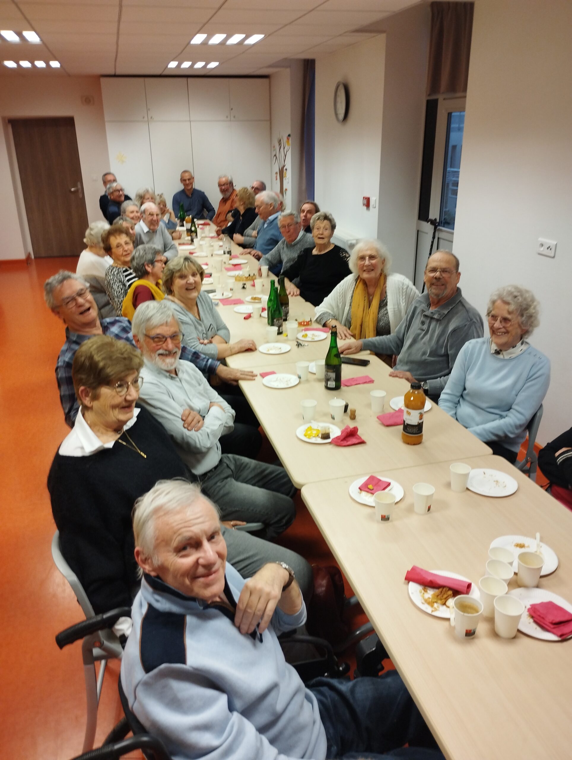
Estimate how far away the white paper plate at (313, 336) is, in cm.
355.1
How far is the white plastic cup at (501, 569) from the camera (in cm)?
149.7
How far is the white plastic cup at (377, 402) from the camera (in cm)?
246.7
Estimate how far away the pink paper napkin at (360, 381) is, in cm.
284.0
